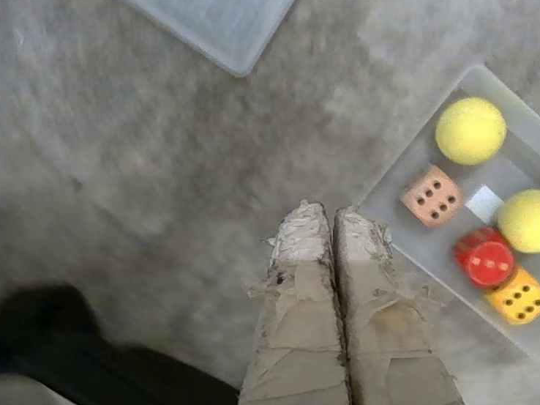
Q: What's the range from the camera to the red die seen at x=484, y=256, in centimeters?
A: About 47.1 cm.
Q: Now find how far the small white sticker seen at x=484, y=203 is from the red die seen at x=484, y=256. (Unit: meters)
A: About 0.068 m.
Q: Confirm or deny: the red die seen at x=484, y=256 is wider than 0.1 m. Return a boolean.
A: False
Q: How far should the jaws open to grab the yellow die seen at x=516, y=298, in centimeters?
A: About 4.8 cm.
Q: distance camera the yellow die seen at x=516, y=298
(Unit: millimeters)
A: About 482 mm.
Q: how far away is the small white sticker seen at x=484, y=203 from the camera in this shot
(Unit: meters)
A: About 0.505 m.
